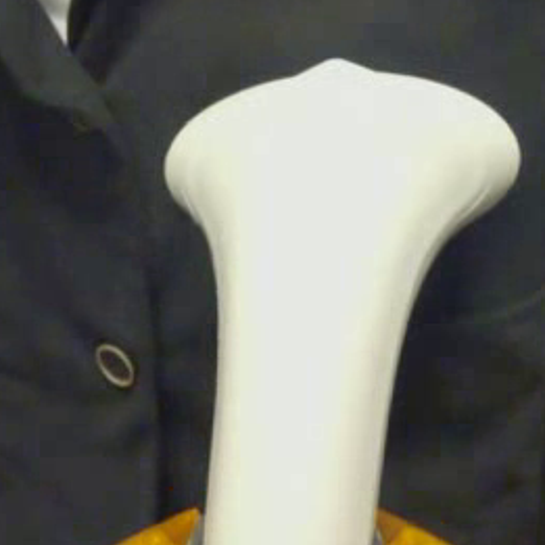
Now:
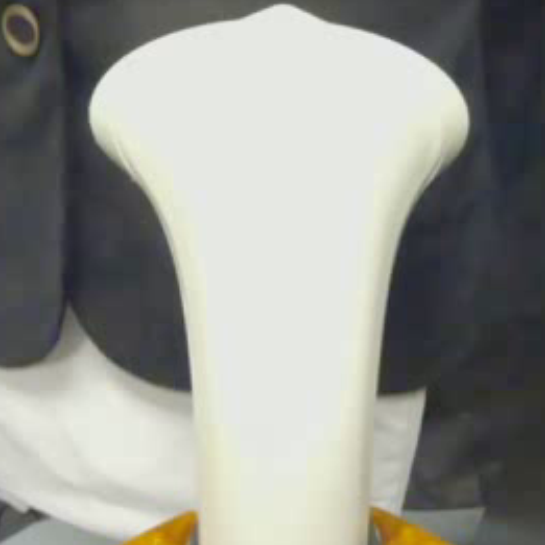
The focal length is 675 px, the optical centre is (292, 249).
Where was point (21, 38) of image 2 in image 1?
[123, 368]
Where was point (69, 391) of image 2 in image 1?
out of view
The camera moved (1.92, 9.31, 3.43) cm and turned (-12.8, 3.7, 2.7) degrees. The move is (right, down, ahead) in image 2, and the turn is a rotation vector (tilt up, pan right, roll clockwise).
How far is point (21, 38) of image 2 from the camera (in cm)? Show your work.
Same point in image 1: (123, 368)
Lens distortion: too large to triangulate
Estimated depth: about 23.5 cm
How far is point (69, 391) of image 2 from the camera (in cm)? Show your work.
Same point in image 1: out of view, so can't triangulate
Estimated depth: about 35.1 cm
